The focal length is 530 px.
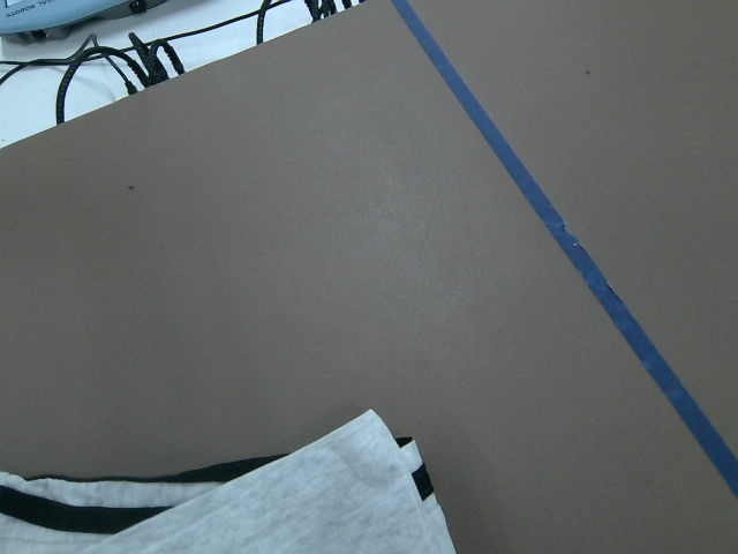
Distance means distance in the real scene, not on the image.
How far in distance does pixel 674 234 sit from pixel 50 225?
0.362 m

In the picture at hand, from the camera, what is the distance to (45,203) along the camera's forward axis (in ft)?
1.111

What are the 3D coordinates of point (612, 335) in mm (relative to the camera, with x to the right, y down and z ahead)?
(118, 29, 260)

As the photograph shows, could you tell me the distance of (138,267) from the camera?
1.015 feet

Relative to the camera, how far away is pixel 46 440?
0.270 m

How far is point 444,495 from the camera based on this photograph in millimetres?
237

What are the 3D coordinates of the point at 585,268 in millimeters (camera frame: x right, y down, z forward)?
(112, -4, 278)

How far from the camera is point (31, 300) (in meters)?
0.307

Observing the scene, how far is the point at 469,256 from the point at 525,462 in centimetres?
10.7

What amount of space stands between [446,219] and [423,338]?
0.072 meters

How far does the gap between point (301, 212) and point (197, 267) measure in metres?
0.067

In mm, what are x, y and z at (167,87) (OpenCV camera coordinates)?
(-142, -132, 373)

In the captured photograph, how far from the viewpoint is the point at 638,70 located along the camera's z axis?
332 mm

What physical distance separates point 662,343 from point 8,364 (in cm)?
34.1

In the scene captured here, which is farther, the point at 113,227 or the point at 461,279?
the point at 113,227

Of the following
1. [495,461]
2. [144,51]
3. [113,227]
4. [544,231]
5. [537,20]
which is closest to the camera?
[495,461]

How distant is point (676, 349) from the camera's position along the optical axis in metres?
0.254

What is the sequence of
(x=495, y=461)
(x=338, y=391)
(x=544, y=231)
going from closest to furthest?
(x=495, y=461), (x=338, y=391), (x=544, y=231)

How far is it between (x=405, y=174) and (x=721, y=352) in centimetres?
18.6

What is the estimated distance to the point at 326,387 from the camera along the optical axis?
26.5 centimetres

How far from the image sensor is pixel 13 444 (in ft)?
0.889

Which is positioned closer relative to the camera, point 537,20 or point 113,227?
point 113,227
